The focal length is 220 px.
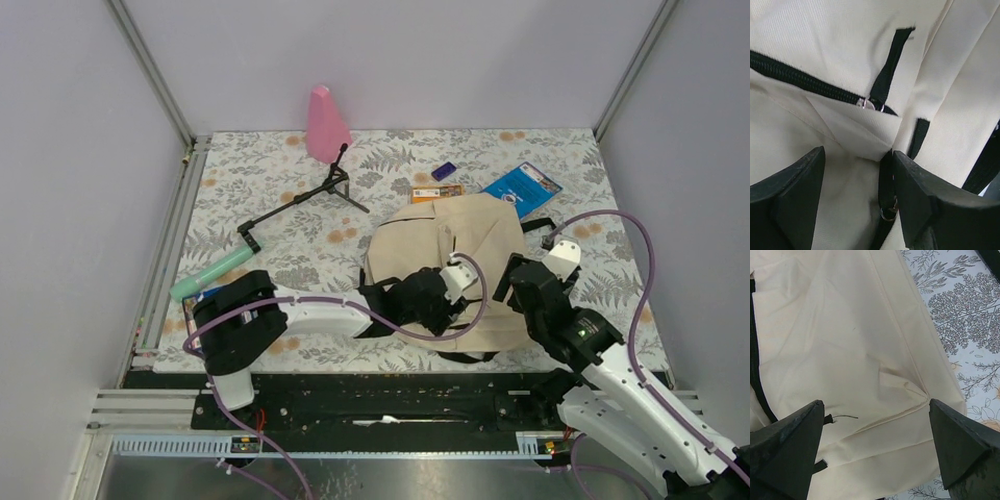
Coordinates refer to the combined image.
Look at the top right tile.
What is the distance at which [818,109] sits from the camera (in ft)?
0.431

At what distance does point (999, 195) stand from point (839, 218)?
0.163 metres

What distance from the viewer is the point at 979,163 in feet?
0.620

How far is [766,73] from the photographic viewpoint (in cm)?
11.6

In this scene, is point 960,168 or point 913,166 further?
point 960,168

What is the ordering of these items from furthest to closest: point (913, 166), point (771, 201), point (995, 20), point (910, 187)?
point (995, 20) > point (913, 166) > point (910, 187) > point (771, 201)

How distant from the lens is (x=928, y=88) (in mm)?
171

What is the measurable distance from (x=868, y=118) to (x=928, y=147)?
0.062 m

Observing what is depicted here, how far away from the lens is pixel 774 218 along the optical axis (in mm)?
59

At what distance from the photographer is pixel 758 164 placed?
13.8cm

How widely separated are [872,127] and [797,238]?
73 mm

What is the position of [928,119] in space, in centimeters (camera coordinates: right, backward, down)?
(3.9, -16.8, -0.4)

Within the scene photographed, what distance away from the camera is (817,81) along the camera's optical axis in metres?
0.124

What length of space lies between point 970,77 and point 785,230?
0.574ft

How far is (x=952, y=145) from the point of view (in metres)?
0.174

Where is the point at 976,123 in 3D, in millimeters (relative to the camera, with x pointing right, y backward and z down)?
(79, -180, -1)

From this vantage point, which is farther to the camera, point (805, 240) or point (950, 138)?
point (950, 138)
